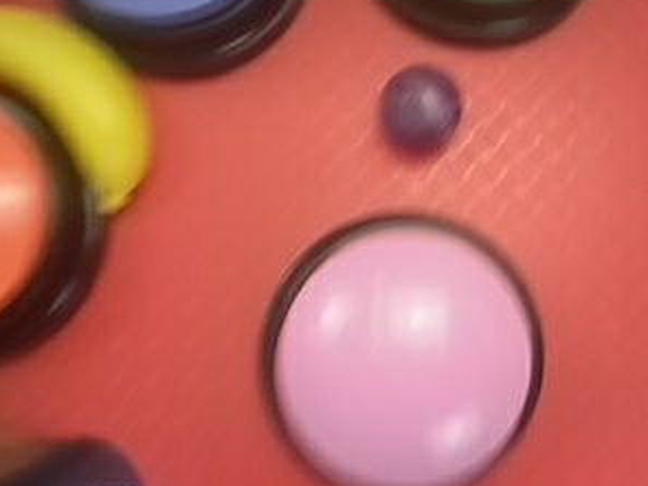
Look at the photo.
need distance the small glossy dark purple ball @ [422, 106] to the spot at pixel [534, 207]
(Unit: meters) 0.051 meters.
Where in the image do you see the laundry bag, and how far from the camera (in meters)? No laundry bag in this image.
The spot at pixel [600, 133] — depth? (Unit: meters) 0.236 meters.
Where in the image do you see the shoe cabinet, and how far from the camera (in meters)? No shoe cabinet in this image.
